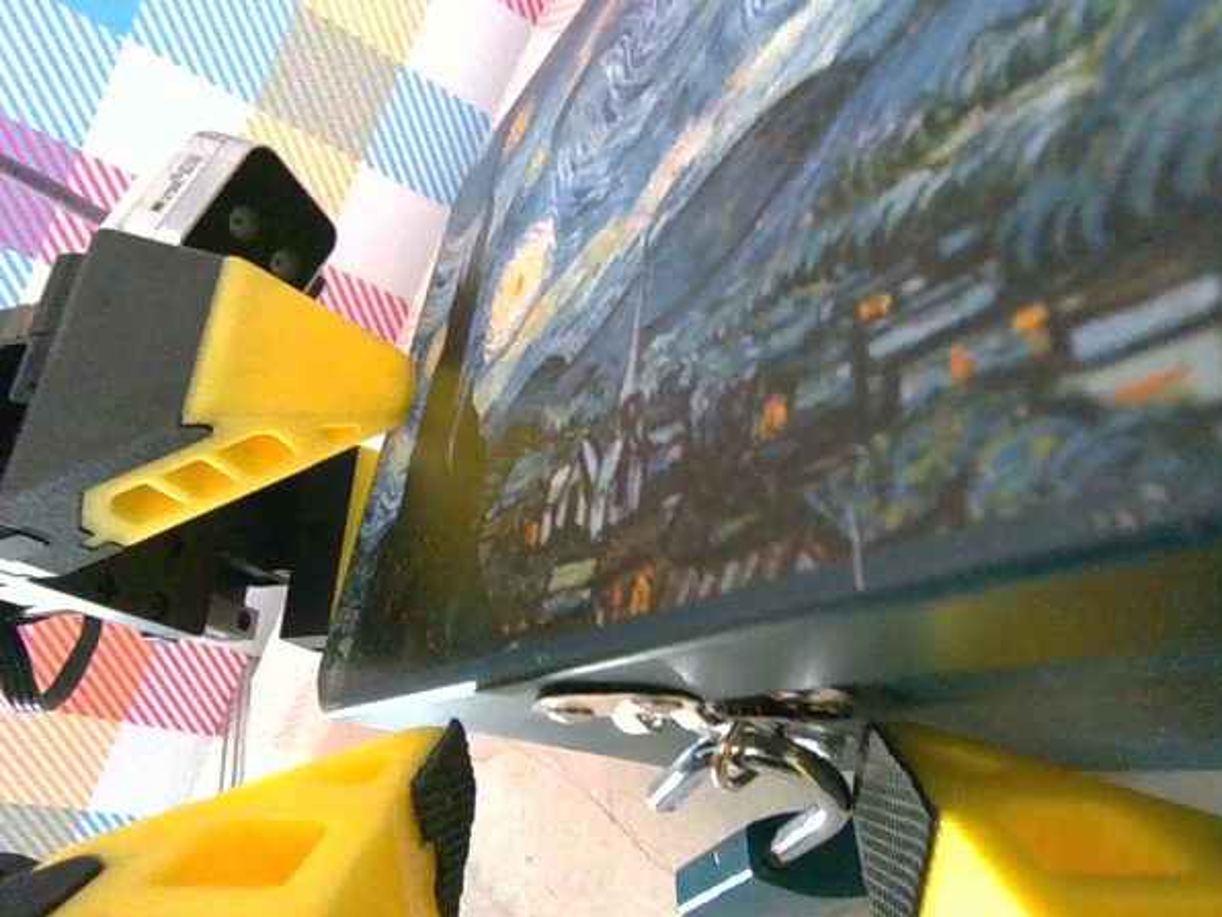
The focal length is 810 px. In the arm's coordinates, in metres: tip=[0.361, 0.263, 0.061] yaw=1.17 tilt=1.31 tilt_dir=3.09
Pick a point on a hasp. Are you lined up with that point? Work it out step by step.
Hasp: at (677, 706)
Going straight down, the gripper lands at: (659, 766)
Gap right in the image ≈ 0.010 m
Gap up in the image ≈ 0.003 m
Image right, in the arm's axes = (cos(yaw), sin(yaw)) = (cos(1.17), sin(1.17)) = (0.390, 0.921)
Image up, in the arm's axes = (-sin(yaw), cos(yaw)) = (-0.921, 0.390)
Move = gap right * image right + gap up * image up = 0.010 * (0.390, 0.921) + 0.003 * (-0.921, 0.390) = (0.001, 0.010) m
Goal = tip + move = (0.361, 0.263) + (0.001, 0.010) = (0.362, 0.273) m
Distance to move = sqrt(0.001^2 + 0.010^2) = 0.010 m
Lined up (within 0.02 m)? 0.010 < 0.02, so yes
